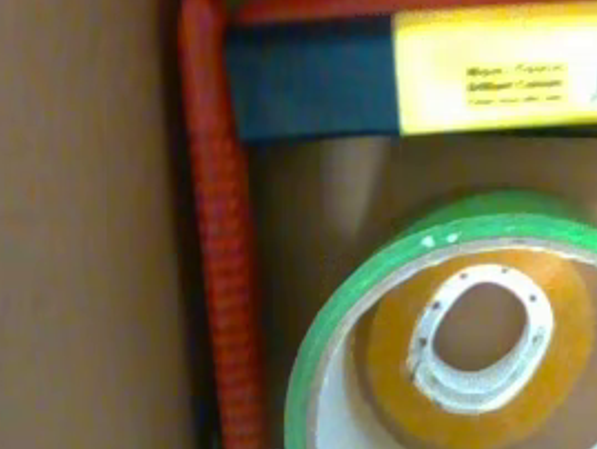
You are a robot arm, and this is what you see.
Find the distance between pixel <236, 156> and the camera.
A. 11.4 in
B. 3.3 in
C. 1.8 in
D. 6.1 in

D.

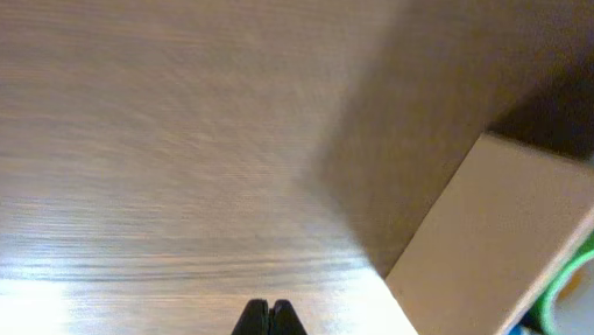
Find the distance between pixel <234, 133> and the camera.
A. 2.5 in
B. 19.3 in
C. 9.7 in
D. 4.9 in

C.

